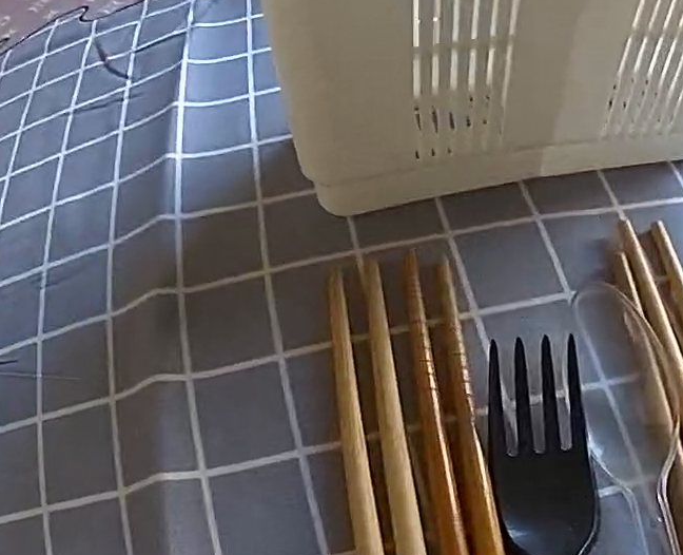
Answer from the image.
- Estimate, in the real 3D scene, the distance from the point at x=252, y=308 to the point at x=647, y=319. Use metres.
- Roughly 0.108 m.
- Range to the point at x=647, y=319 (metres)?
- That's 0.160 m.
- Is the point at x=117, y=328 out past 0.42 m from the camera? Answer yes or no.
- No.
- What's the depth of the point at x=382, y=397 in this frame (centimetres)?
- It's 15.6 cm away.
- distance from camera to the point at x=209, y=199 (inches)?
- 8.1 in.
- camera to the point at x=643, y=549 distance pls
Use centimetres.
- Around 12.8 cm.
